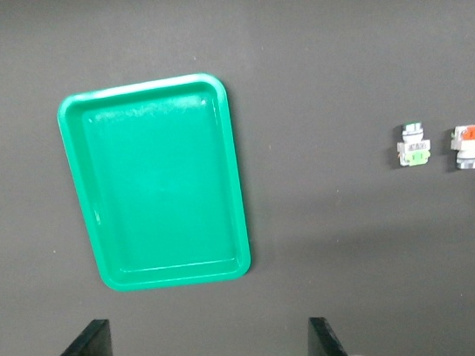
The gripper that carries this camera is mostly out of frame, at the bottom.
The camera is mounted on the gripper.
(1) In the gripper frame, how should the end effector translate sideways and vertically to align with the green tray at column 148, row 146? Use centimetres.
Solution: 12.6 centimetres to the left, 13.7 centimetres up
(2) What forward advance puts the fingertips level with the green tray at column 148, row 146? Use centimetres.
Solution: 39.8 centimetres
